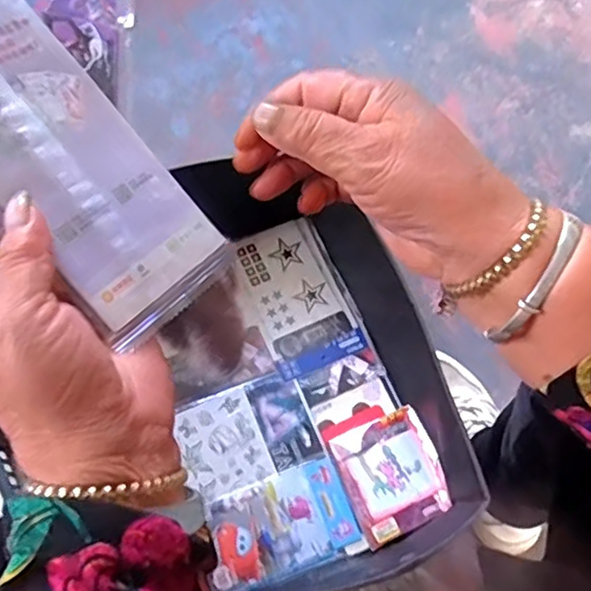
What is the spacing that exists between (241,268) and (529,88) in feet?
1.817

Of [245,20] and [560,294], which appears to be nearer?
[560,294]

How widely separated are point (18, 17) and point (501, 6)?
3.208ft

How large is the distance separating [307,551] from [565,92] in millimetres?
780

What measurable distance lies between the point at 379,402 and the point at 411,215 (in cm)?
51.9

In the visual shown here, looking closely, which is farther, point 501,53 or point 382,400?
point 501,53

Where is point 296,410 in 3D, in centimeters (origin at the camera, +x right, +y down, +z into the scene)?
(0.1, 13.5, 73.4)

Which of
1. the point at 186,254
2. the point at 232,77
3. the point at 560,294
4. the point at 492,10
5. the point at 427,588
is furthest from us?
the point at 492,10

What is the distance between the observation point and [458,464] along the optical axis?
0.651 m

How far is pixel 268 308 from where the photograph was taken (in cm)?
78.7

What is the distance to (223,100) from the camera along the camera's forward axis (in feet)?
3.086

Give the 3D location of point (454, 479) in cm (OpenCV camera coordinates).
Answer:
(17.0, 19.8, 67.2)

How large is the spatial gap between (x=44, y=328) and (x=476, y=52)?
3.155 ft

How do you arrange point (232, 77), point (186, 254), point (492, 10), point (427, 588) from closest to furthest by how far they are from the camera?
1. point (186, 254)
2. point (427, 588)
3. point (232, 77)
4. point (492, 10)

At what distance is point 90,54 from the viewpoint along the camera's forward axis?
29.7 cm

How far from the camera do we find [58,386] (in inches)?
8.98

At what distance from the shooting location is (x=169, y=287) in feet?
0.928

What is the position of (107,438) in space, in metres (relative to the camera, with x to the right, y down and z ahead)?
(-0.070, 0.053, 0.233)

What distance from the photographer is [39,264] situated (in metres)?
0.240

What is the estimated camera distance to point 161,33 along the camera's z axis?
1019 millimetres

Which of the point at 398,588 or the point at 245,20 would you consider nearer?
the point at 398,588

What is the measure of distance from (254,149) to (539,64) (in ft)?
2.864

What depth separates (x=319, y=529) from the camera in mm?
685
